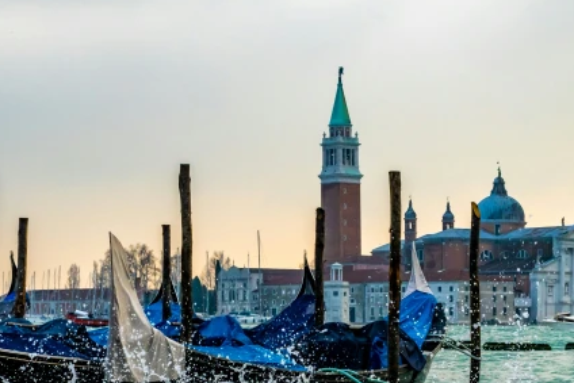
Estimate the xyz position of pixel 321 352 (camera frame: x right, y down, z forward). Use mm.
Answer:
(374, 1756, 14387)

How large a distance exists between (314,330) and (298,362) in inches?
29.7

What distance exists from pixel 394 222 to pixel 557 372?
12650mm

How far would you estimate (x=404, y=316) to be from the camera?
1664 cm

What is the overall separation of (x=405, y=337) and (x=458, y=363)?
18.0 m

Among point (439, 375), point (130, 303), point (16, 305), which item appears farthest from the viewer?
point (439, 375)

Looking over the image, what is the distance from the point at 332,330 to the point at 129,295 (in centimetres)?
504

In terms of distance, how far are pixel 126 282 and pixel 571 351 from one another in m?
28.6

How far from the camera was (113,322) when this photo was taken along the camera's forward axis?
10062mm

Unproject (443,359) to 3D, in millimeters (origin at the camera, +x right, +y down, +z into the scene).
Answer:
(4197, 4511, 35295)

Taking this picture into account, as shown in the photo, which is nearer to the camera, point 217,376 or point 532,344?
point 217,376

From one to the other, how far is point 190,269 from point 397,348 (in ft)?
8.53

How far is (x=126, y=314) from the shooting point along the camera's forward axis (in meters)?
10.1

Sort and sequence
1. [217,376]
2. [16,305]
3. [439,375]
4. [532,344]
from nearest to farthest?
[217,376] → [16,305] → [439,375] → [532,344]

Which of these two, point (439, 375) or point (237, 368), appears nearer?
point (237, 368)

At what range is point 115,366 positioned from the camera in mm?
10180

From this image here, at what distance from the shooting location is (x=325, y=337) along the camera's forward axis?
1447 cm

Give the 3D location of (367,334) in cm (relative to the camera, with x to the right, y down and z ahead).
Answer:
(89, 159, 1464)

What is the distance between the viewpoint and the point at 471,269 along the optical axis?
624 inches

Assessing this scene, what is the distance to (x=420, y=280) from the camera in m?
24.7

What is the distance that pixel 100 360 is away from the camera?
1241 centimetres

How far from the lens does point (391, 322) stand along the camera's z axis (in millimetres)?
13731

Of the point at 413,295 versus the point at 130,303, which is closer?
the point at 130,303
